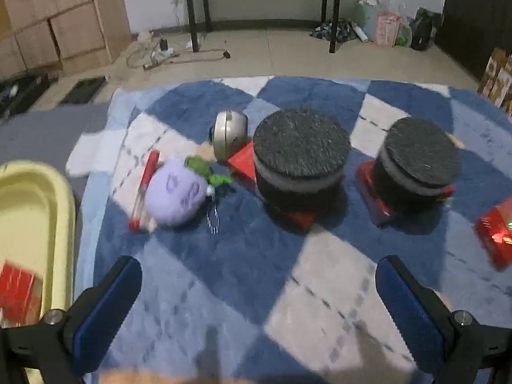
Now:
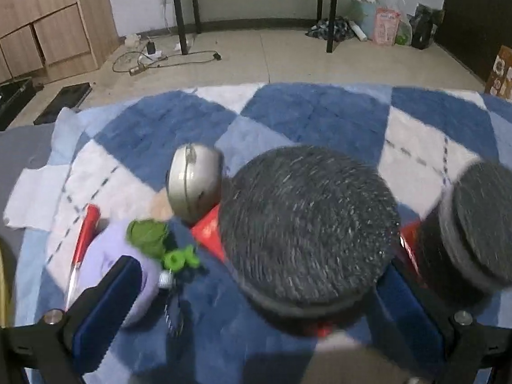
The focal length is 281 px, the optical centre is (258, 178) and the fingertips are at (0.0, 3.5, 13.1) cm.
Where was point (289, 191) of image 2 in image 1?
[292, 128]
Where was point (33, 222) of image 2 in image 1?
[97, 168]
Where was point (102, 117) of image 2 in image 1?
[148, 96]
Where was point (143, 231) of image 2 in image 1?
[196, 162]
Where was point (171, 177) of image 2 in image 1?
[216, 129]
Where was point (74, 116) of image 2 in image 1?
[125, 95]
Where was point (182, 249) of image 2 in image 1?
[220, 174]
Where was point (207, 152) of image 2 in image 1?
[238, 116]
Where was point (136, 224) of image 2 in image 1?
[190, 159]
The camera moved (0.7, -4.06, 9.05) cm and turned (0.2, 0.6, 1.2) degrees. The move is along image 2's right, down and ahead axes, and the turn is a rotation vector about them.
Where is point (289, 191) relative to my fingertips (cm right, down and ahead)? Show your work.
In image 1: (292, 128)
Lens distortion: small
With the camera's turn undone = (292, 128) rotated by (-0.2, -0.6, -1.2) degrees = (288, 128)
Disparity in y = 128 - 191 = -63 px
Pixels from centre = 128 - 178 = -50 px
Depth = (focal length × move down - pixels from centre × move ahead) / disparity = (281 × (-4.06) - (-50) × 9.05) / (-63) = (-1140.86 - (-452.5)) / (-63) = -688.36 / (-63) = 10.9 cm
Right of the camera = (x - centre x) × depth / focal length = (289 - 258) × 10.9 / 281 = 1.2 cm
Down from the camera = (y - centre y) × depth / focal length = (191 - 178) × 10.9 / 281 = 0.5 cm
From the fingertips = (right, down, depth) - fingertips = (1.2, 0.5, 10.9) - (0.0, 3.5, 13.1) = (1.2, -3.0, -2.2) cm
Would the fingertips close on that exact spot? no
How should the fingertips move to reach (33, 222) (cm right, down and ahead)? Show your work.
In image 1: (97, 168)
Lens distortion: too large to triangulate
Estimated depth ≈ 17.4 cm
Right of the camera ≈ -18.7 cm
Down from the camera ≈ 3.6 cm
From the fingertips = (right, down, depth) - fingertips = (-18.7, 3.6, 17.4) - (0.0, 3.5, 13.1) = (-18.7, 0.1, 4.3) cm
Would the fingertips close on that exact spot? no
